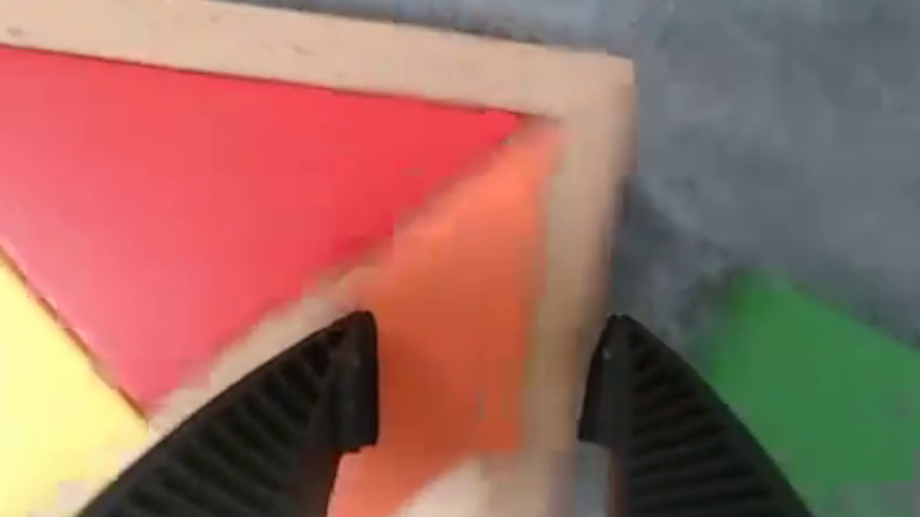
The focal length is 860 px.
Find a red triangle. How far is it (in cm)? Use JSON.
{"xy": [167, 205], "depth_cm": 12.3}
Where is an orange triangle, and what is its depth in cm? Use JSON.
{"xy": [451, 283], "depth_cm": 12.7}
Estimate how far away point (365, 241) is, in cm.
12.6
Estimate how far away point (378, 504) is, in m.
0.130
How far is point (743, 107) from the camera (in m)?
0.135
